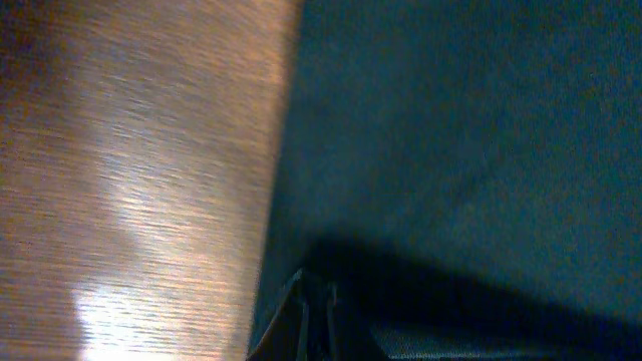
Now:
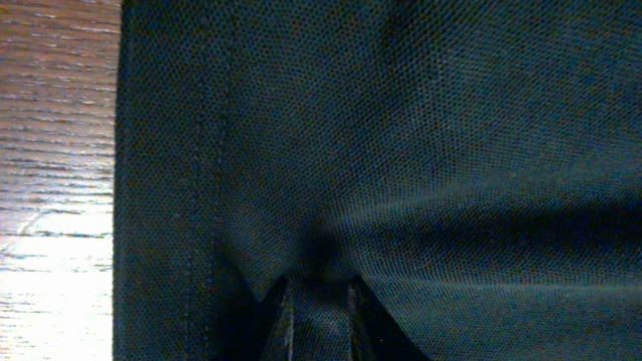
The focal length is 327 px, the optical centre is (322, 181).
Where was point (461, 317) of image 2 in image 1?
out of view
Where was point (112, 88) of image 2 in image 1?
[253, 296]
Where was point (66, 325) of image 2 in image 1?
out of view
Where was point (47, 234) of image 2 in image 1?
out of view
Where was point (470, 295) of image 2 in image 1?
out of view
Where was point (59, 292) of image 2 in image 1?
out of view
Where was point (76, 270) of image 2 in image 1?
out of view
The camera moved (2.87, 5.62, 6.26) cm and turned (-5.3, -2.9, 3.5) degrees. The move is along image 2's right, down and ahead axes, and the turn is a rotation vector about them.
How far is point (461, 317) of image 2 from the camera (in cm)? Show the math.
Match in image 1: out of view, so can't triangulate
Depth by eye ~ 10.2 cm
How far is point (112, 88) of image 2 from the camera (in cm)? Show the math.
Match in image 1: (253, 296)
Lens distortion: small
With the camera's turn undone = (253, 296) rotated by (5.3, 2.9, -3.5) degrees = (278, 265)
Parallax in y = 265 - 88 = 177 px
Pixels from centre = 265 - 181 = 84 px
Depth = (focal length * move down - pixels from centre * move ahead) / parallax = (327 * 5.62 - 84 * 6.26) / 177 = (1837.74 - 525.84) / 177 = 1311.9 / 177 = 7.4 cm
